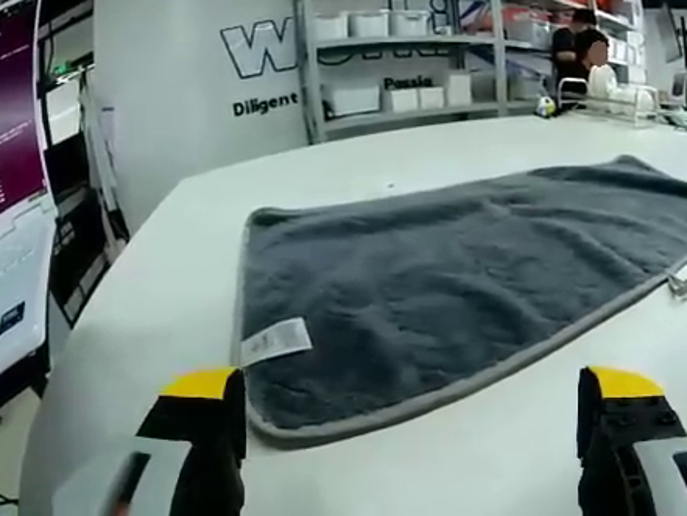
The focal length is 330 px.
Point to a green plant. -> not in frame
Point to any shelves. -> 404,42
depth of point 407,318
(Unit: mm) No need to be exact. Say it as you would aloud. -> two hundred thirty-three millimetres
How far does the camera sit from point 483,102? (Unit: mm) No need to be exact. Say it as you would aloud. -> two thousand four hundred forty-four millimetres
